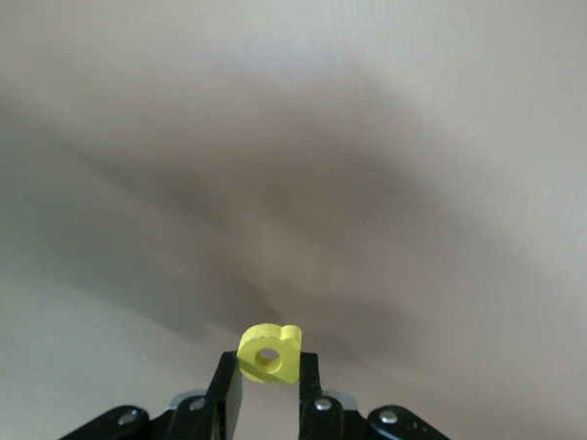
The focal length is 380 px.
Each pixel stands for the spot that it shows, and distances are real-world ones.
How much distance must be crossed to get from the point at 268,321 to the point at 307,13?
0.124m

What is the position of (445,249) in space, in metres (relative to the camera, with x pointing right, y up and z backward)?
(0.062, -0.012, -0.156)

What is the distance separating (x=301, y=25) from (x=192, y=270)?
105 mm

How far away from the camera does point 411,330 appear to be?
0.172 meters

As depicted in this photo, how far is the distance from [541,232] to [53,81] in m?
0.194

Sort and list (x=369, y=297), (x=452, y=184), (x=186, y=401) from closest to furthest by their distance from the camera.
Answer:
(x=186, y=401) < (x=452, y=184) < (x=369, y=297)

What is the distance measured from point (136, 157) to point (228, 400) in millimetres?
96

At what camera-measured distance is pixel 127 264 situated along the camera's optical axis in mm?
165

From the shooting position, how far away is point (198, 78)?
0.136 m

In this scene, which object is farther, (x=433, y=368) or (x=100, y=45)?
(x=433, y=368)

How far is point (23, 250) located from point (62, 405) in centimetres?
9.2

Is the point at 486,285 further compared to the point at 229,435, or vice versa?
the point at 486,285

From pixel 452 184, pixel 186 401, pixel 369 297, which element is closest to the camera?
pixel 186 401

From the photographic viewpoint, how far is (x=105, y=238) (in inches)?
6.33

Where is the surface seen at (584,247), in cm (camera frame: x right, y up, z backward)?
(11.8, -1.1, -15.3)

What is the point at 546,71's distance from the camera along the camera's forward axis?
0.130 metres

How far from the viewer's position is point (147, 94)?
138 mm

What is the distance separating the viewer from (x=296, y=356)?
0.143 m

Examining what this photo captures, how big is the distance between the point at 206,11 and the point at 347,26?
1.85 inches

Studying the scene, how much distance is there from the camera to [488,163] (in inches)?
5.60

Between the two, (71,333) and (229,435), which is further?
(71,333)

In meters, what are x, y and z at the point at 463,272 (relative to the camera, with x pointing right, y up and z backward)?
(0.071, -0.022, -0.159)

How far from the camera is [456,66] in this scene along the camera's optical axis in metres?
0.130
